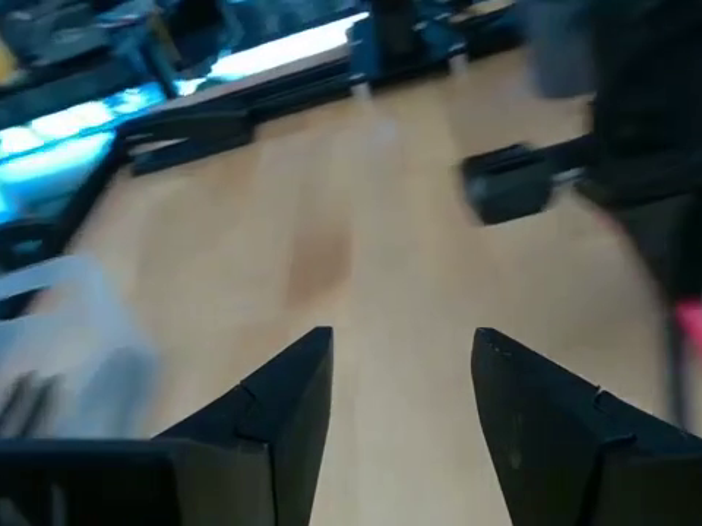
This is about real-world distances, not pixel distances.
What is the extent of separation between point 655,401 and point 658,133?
11.4cm

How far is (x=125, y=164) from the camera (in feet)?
1.882

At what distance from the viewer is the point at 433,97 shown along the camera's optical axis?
471 millimetres

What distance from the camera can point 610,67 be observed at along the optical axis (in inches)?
6.89

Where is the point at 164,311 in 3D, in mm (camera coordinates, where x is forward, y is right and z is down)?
(354, -138, 36)

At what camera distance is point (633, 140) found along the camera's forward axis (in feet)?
0.582

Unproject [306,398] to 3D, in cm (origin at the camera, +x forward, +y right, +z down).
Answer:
(7.3, -0.7, 2.1)

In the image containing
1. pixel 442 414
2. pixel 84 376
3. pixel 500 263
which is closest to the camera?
pixel 442 414

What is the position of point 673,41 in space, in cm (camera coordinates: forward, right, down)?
(15.8, 11.0, -7.6)

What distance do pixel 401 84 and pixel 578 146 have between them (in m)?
0.354

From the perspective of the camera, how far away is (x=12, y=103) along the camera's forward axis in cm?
172.0

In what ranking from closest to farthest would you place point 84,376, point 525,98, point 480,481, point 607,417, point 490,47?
1. point 607,417
2. point 480,481
3. point 84,376
4. point 525,98
5. point 490,47

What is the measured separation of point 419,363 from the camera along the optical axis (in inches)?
9.98

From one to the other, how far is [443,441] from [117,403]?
0.597 feet

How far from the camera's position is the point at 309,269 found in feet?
1.110

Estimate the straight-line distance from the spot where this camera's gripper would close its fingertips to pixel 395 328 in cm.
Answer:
16.8

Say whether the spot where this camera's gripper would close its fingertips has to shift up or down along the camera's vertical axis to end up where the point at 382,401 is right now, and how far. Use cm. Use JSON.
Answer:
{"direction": "down", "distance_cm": 5.1}

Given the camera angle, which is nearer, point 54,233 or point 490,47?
point 54,233

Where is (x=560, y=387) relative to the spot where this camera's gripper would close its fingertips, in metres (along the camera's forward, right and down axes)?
(-0.038, 0.019, -0.001)

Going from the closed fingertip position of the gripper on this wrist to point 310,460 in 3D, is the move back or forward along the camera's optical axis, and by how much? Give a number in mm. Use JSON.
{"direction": "back", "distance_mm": 31}

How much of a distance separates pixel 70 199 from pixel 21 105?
160.5 centimetres

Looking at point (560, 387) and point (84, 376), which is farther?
point (84, 376)

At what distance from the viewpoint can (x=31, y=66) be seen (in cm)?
166.1

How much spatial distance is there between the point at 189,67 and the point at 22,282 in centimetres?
228.4

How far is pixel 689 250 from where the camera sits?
20.7 cm

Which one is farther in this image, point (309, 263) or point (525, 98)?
point (525, 98)

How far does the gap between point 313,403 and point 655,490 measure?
49 millimetres
